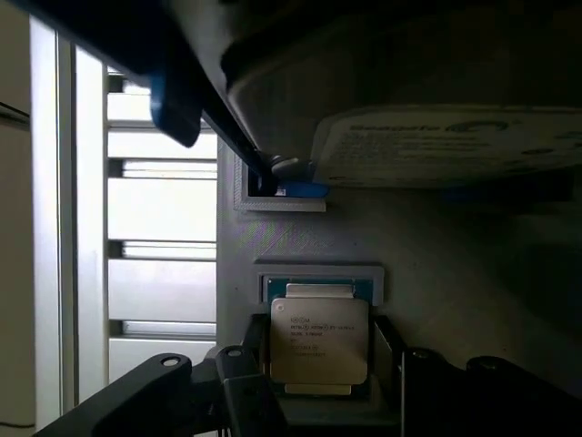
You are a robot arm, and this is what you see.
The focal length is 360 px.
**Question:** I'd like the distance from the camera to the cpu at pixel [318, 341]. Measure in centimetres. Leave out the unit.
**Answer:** 14.7

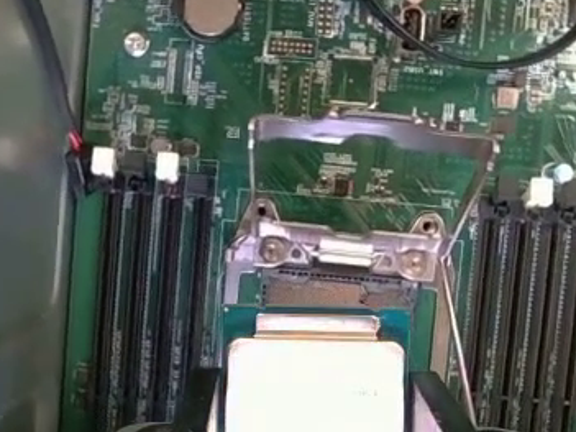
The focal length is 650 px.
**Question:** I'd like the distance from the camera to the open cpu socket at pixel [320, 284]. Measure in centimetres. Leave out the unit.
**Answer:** 21.3

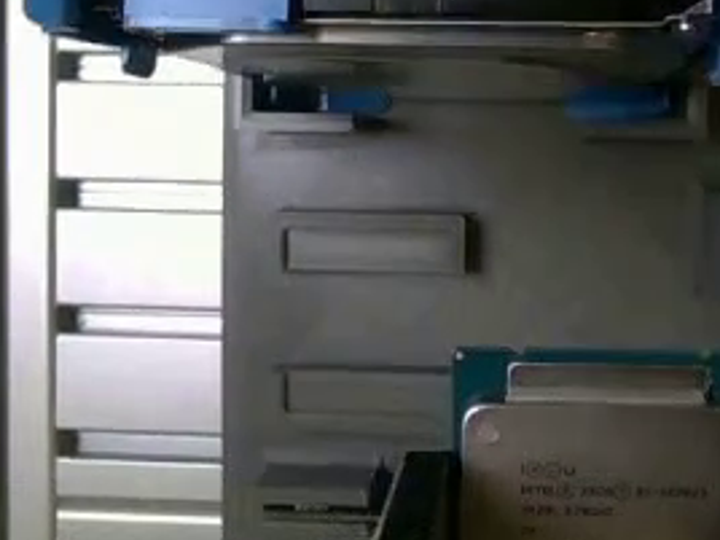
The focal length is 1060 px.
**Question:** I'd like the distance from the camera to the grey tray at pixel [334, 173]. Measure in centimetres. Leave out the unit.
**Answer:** 31.9

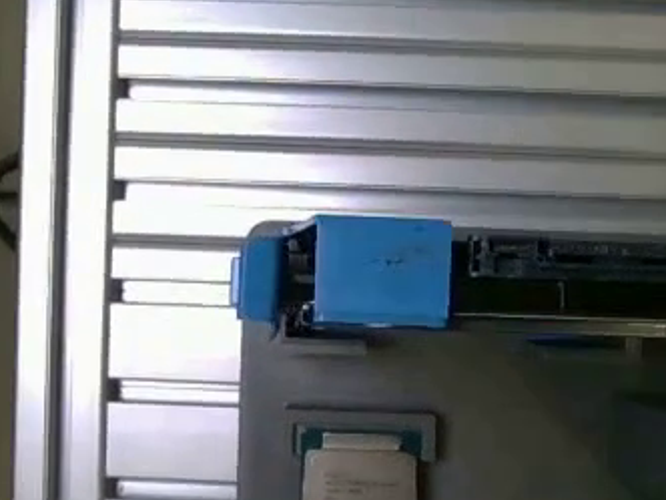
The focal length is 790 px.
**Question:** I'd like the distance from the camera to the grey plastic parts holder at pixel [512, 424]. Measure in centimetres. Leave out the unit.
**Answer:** 29.9

